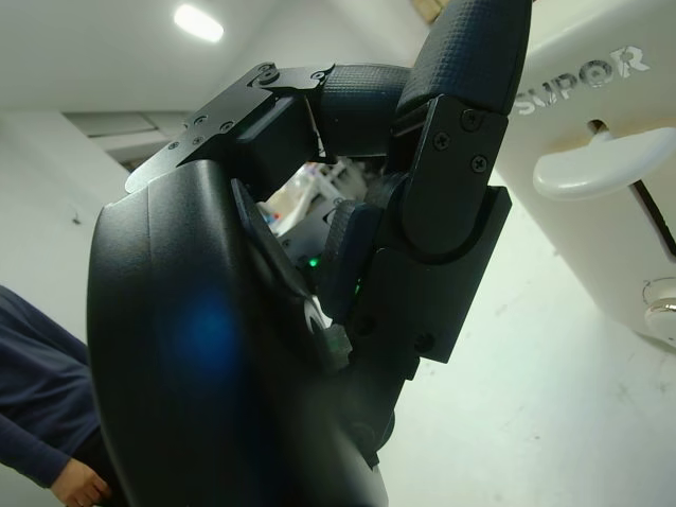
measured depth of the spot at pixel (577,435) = 16.1 cm
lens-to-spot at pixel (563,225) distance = 14.3 cm
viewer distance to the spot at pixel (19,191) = 166.3 cm
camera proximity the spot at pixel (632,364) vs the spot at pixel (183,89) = The spot at pixel (632,364)
